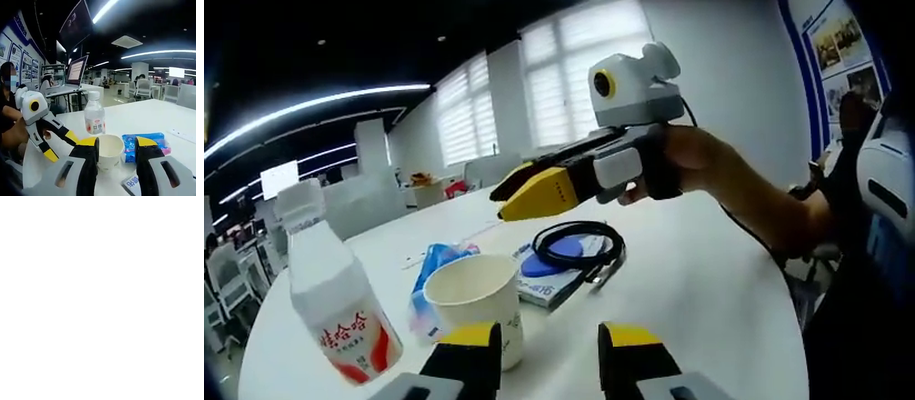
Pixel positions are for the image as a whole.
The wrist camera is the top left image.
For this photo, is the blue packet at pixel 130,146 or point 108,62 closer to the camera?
the blue packet at pixel 130,146

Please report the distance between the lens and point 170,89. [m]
1.684m

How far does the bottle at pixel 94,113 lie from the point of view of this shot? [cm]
22.2cm

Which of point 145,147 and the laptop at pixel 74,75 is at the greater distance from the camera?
the laptop at pixel 74,75

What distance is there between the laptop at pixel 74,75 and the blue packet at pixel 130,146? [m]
0.637m

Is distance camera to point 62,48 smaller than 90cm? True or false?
false

